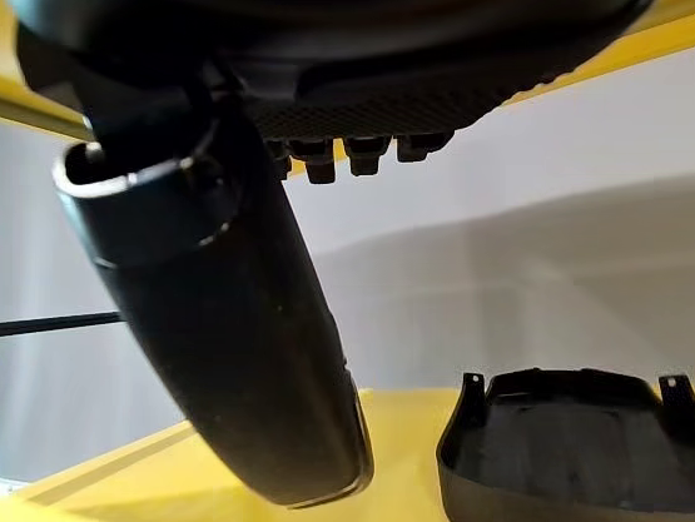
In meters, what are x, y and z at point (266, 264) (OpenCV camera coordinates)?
(-0.012, 0.001, 0.055)

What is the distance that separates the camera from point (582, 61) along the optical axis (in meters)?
0.06

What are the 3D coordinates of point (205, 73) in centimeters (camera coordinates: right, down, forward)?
(-1.9, -2.6, 5.2)

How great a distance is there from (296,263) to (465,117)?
3.9 cm

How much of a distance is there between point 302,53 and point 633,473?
20.9 cm

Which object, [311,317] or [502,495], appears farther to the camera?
[502,495]

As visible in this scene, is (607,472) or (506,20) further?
(607,472)

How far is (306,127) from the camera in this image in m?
0.07

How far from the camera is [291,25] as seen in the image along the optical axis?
0.05 metres

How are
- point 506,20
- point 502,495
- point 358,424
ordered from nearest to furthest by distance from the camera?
point 506,20
point 358,424
point 502,495

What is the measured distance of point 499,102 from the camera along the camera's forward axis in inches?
2.47

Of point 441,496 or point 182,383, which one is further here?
point 441,496

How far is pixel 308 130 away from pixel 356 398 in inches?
2.05

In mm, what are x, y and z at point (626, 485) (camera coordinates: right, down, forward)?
(114, 92, 155)

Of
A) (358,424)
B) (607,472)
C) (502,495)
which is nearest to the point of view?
(358,424)

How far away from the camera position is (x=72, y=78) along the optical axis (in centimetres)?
4.9

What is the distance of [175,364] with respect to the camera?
0.06 meters

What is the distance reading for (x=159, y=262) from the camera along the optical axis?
5.0cm

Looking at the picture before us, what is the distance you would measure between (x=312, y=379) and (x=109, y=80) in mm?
52

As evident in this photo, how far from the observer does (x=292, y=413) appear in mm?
62

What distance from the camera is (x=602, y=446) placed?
186 millimetres

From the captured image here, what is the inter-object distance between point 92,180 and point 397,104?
0.05 m

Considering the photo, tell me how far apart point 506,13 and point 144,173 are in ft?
0.16
